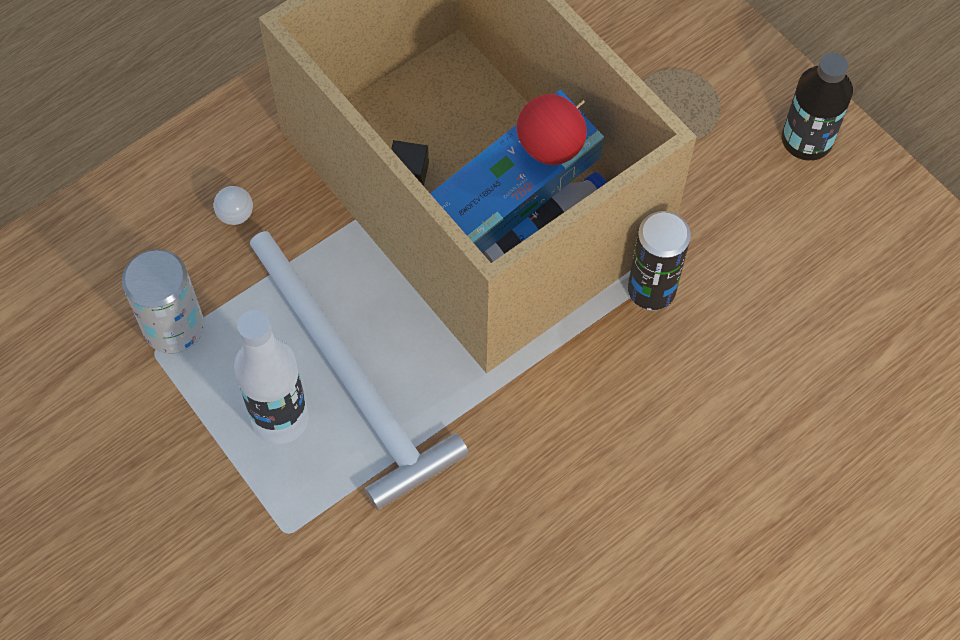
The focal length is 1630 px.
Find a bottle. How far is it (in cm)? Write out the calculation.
Pixel: (818, 108)
Edge pixels: (793, 96), (844, 115)
Size in pixels = sqrt((844 - 793)^2 + (115 - 96)^2) = 54 px
True size: about 5.8 cm
Depth = focal length * true size / size in pixels = 1630 * 5.8 / 54 = 175.1 cm
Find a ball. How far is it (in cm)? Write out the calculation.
Pixel: (233, 205)
Edge pixels: (214, 205), (252, 205)
Size in pixels = 252 - 214 = 38 px
True size: about 4.1 cm
Depth = focal length * true size / size in pixels = 1630 * 4.1 / 38 = 175.9 cm
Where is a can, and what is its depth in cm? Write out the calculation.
Pixel: (163, 300)
Edge pixels: (134, 313), (193, 289)
Size in pixels = sqrt((193 - 134)^2 + (313 - 289)^2) = 64 px
True size: about 6.4 cm
Depth = focal length * true size / size in pixels = 1630 * 6.4 / 64 = 163.0 cm
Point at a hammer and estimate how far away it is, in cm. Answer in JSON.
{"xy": [360, 387], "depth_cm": 169.6}
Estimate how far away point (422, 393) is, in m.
1.720
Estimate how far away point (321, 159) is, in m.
1.779
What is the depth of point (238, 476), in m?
1.680
